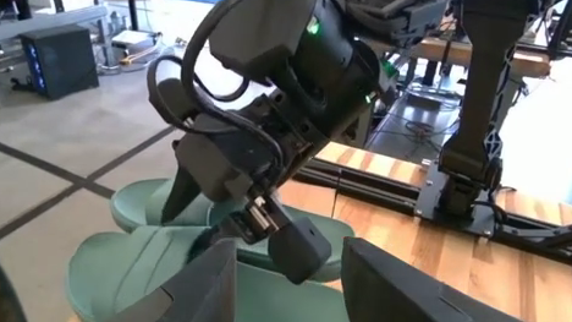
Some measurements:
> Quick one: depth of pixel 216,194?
26cm
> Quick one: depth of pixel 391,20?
25cm
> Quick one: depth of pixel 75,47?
324cm
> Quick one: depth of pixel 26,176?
223cm
